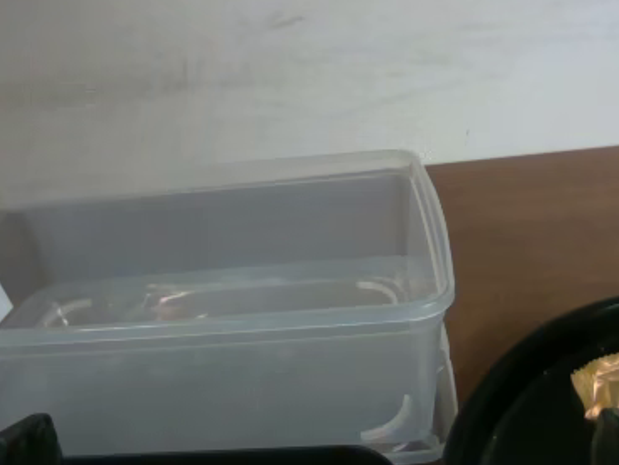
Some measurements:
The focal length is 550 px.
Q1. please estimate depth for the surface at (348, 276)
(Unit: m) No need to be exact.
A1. 0.43 meters

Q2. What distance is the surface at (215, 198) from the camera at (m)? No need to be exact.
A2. 0.41 meters

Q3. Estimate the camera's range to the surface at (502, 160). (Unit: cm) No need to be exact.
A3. 61 centimeters

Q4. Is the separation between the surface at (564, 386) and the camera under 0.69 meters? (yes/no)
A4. yes

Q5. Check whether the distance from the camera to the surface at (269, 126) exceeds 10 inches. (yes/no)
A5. yes

